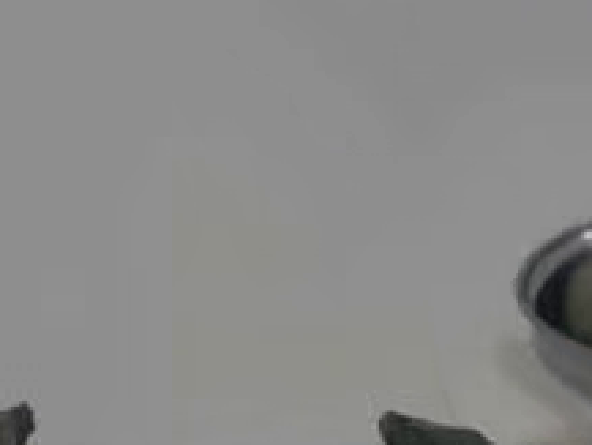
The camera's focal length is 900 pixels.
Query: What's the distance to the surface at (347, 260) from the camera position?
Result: about 69.4 cm
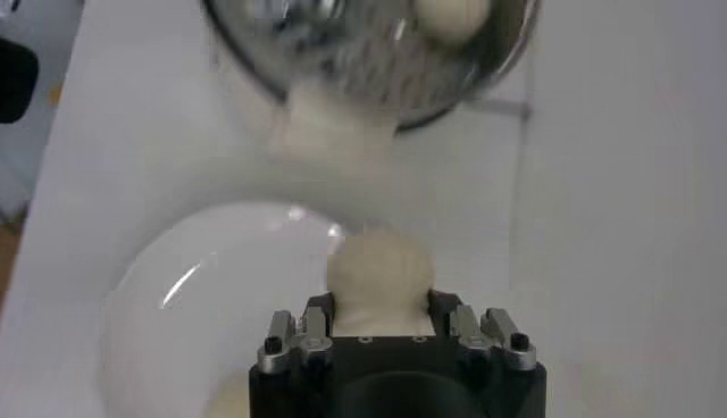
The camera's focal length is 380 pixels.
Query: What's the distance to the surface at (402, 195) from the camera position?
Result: about 50.6 cm
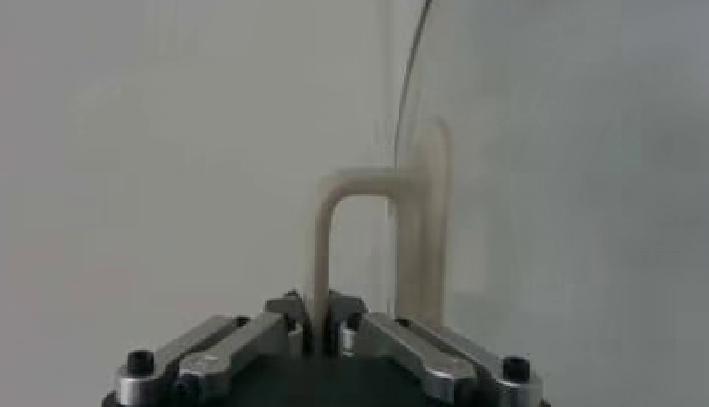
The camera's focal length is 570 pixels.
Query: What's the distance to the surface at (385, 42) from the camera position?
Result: about 60.1 cm
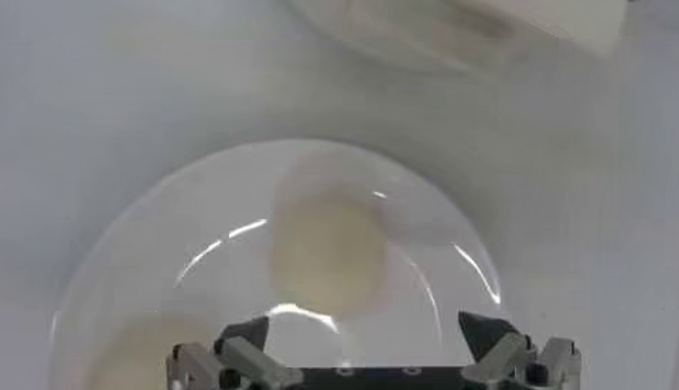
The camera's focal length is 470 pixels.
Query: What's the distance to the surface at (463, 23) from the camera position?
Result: about 20.8 cm
